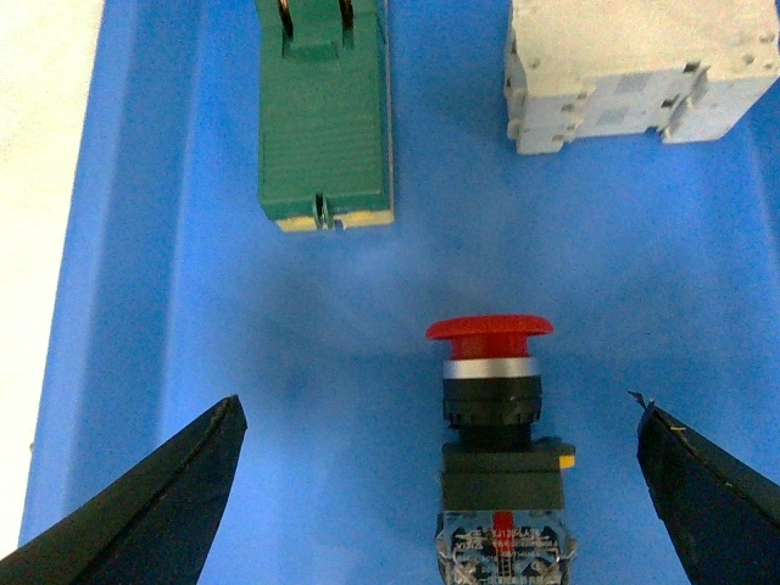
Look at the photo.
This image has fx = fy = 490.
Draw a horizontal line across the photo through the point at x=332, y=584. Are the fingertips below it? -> no
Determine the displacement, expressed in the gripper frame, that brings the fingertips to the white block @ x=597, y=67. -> right: 2.1 inches, up: 2.3 inches and forward: 3.2 inches
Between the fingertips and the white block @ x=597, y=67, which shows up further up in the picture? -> the white block @ x=597, y=67
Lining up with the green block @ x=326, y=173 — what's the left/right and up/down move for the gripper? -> left: 1.2 inches and up: 1.0 inches
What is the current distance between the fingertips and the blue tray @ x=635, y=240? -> 4.3 inches
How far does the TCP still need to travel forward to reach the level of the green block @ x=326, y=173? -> 3.1 inches
